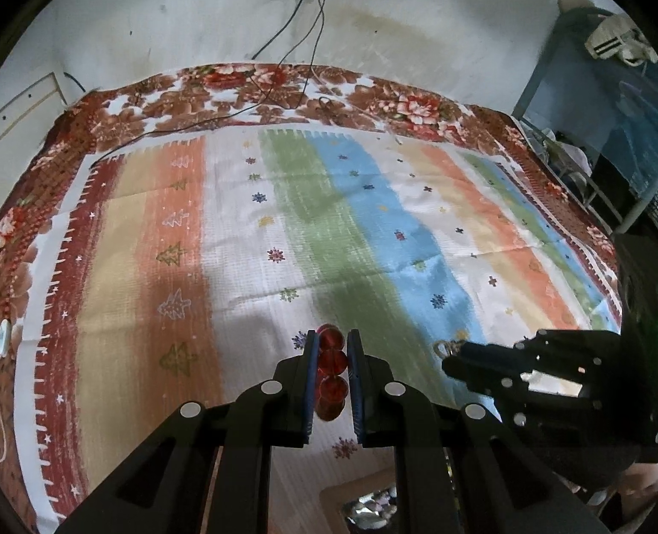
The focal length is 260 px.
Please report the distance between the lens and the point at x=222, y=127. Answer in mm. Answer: I'd say 497 millimetres.
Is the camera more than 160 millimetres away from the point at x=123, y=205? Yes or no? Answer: yes
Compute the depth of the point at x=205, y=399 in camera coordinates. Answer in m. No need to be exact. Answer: Somewhere near 0.20 metres.
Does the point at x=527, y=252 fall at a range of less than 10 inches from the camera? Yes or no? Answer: no
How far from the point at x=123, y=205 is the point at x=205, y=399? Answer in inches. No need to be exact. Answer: I'd say 13 inches.
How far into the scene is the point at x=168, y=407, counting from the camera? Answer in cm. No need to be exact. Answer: 18 centimetres or so.
